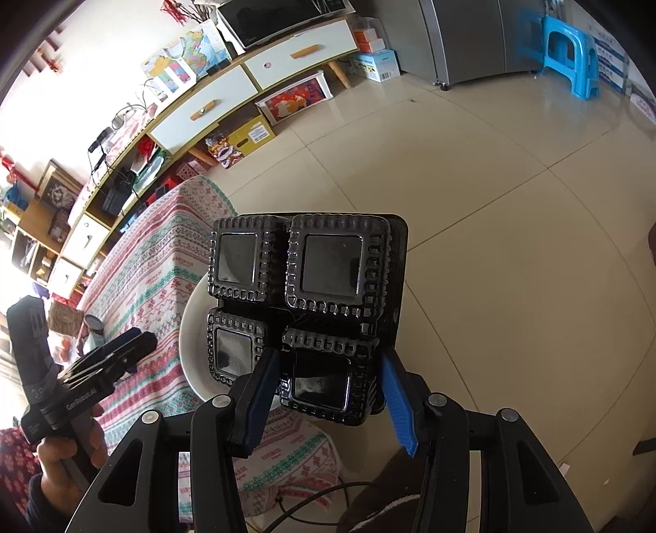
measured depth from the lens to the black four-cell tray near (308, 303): 10.2 centimetres
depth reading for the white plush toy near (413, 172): no white plush toy visible
